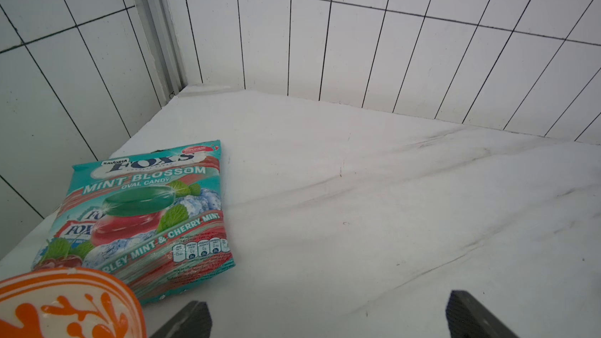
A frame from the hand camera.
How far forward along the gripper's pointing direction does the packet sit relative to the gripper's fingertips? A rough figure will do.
8 cm.

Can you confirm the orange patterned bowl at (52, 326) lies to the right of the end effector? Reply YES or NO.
NO.

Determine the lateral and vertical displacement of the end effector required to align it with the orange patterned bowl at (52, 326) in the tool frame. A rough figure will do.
Left: 14 cm, down: 4 cm.

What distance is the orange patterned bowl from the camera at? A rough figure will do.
12 cm.

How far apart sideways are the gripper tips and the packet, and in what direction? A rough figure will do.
Left: 13 cm.

